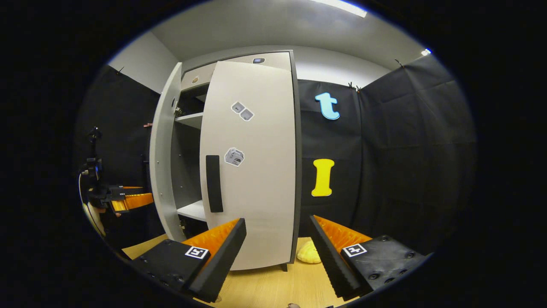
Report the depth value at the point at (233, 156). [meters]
The point at (233, 156) lies at roughly 0.364 m from the camera.
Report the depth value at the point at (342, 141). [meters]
The point at (342, 141) lies at roughly 1.094 m from the camera.
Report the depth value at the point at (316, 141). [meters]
The point at (316, 141) lies at roughly 1.107 m from the camera.
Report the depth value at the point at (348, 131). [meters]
The point at (348, 131) lies at roughly 1.090 m from the camera.
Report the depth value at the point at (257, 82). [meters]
The point at (257, 82) lies at roughly 0.372 m from the camera.
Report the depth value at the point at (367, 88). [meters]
The point at (367, 88) lies at roughly 0.914 m from the camera.
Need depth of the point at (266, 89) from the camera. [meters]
The point at (266, 89) sits 0.377 m from the camera.
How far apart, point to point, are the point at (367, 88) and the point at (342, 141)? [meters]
Taking depth into account, the point at (367, 88) and the point at (342, 141) are 0.669 m apart.
